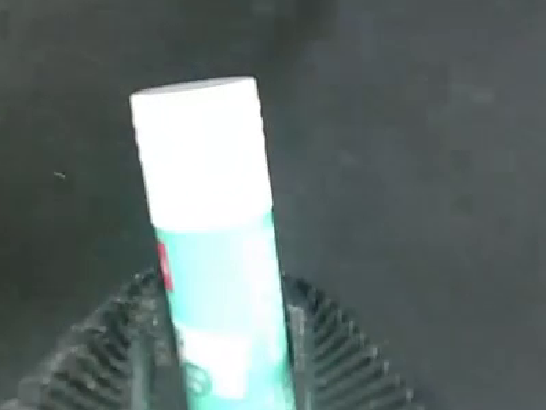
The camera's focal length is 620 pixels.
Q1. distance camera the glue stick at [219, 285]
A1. I'd estimate 112mm.

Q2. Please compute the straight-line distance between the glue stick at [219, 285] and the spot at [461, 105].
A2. About 104mm.

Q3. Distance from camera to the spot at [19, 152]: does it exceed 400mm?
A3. no

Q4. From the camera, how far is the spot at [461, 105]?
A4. Depth: 181mm.

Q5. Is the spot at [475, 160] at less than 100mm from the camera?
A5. no

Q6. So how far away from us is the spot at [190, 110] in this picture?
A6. About 106mm.

